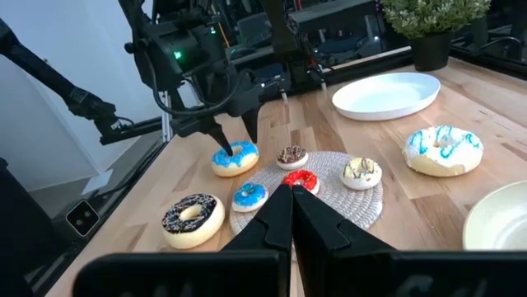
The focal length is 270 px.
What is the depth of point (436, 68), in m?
0.594
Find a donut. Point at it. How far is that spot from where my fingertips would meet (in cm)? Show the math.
Where the fingertips would meet: pixel (294, 195), depth ≈ 10.9 cm
Donut: pixel (236, 159), depth ≈ 43.7 cm
Ahead = object depth - fingertip depth = 43.7 - 10.9 = 32.8 cm
Right of the fingertips ≈ -6.2 cm
Down from the fingertips ≈ -0.2 cm
Distance = sqrt(ahead^2 + right^2 + down^2) = sqrt(32.8^2 + (-6.2)^2 + (-0.2)^2) = 33.4 cm
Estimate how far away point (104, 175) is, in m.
2.766
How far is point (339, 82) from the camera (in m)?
0.714
